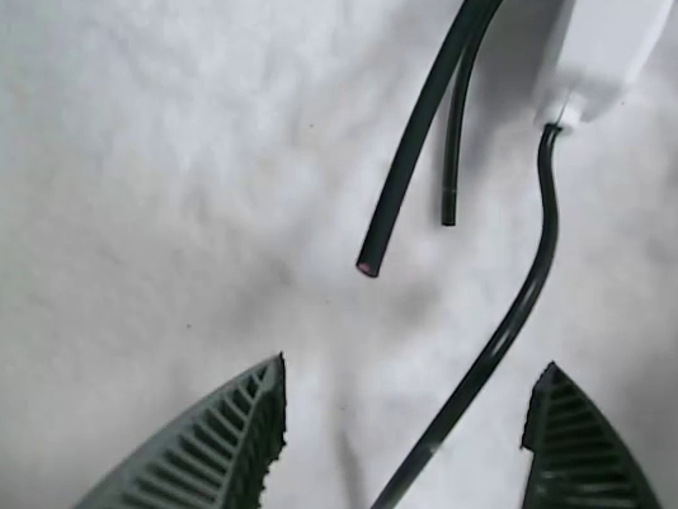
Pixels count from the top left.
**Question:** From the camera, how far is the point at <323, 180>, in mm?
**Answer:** 155

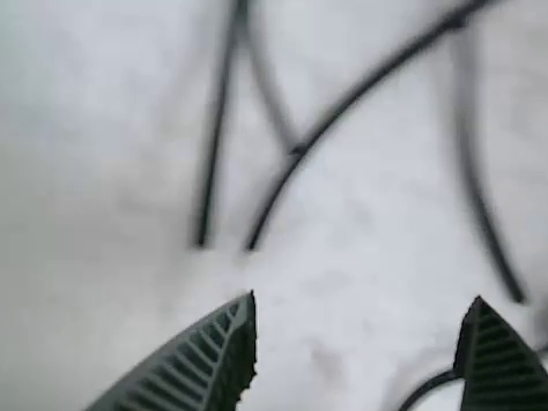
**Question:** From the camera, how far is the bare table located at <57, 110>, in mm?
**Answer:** 200

